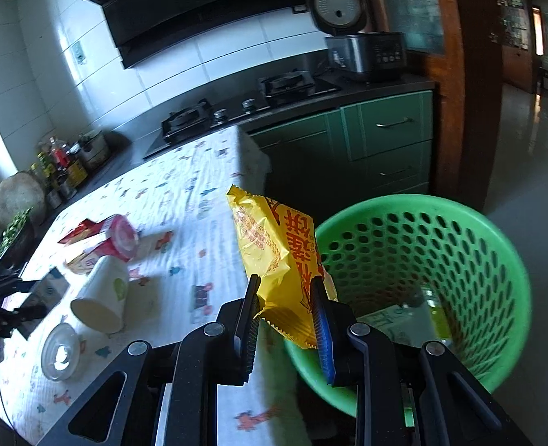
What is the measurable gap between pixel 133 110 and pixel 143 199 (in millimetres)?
911

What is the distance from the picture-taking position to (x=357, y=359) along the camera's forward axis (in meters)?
0.068

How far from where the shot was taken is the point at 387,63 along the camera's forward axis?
2.212 feet

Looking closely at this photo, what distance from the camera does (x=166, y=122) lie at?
2.933 ft

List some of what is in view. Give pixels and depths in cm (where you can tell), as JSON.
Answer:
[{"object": "white cup", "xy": [105, 293], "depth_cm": 22.8}, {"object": "clear lid", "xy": [60, 357]}, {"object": "green basket", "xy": [419, 269], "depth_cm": 34.1}, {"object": "yellow wrapper", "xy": [272, 252], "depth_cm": 11.7}]

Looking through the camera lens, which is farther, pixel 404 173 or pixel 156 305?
pixel 404 173

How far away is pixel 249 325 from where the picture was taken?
0.083 metres

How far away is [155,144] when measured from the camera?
2.879ft

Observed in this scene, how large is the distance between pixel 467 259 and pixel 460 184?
81.9cm

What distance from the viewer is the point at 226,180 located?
431 millimetres

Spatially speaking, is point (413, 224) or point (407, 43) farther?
point (407, 43)

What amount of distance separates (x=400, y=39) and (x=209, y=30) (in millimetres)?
837

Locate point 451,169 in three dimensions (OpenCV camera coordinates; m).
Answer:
(0.727, -0.218, 0.833)

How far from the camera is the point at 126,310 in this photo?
0.871 ft

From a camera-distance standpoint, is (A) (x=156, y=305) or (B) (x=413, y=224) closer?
(A) (x=156, y=305)

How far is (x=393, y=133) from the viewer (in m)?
0.797

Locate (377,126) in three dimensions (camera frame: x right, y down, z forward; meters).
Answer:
(0.358, -0.335, 0.773)

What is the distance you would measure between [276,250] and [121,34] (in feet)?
4.209
